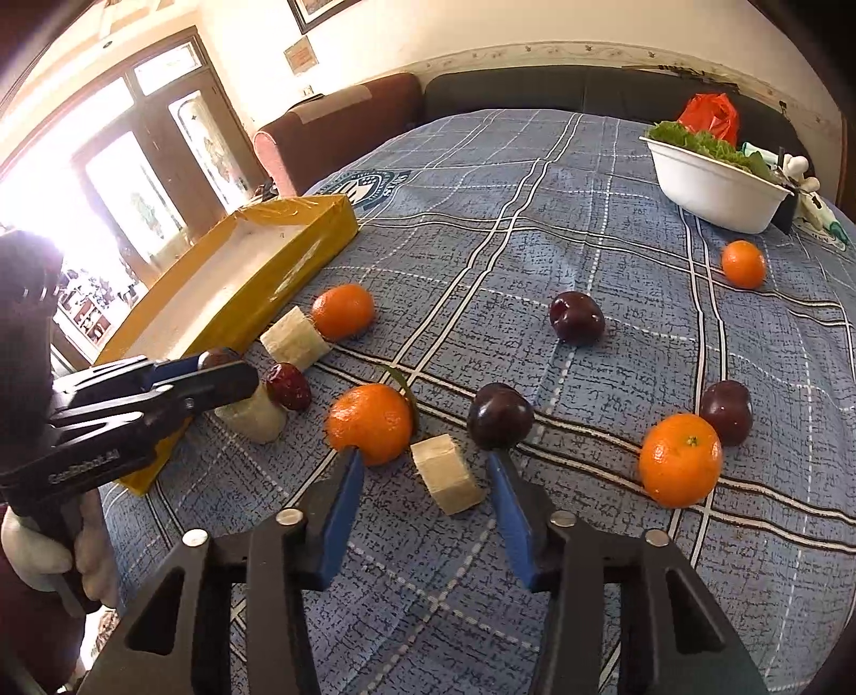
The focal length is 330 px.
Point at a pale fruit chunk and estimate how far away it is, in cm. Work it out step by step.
Position in the image: (441, 466)
Opposite edges: (426, 485), (464, 462)
Apparent span = sqrt((464 - 426)**2 + (485 - 462)**2) = 44 px
Real span ~ 1.5 cm
Depth = focal length * real span / apparent span = 330 * 1.5 / 44 = 11.2 cm
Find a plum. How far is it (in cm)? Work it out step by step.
Position in the image: (501, 418)
Opposite edges: (474, 441), (520, 395)
Apparent span = sqrt((520 - 474)**2 + (441 - 395)**2) = 65 px
Real span ~ 2.5 cm
Depth = focal length * real span / apparent span = 330 * 2.5 / 65 = 12.7 cm
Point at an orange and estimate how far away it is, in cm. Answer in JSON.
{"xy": [682, 449], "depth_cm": 8.2}
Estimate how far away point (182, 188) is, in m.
2.023
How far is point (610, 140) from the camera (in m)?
0.317
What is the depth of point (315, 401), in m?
0.176
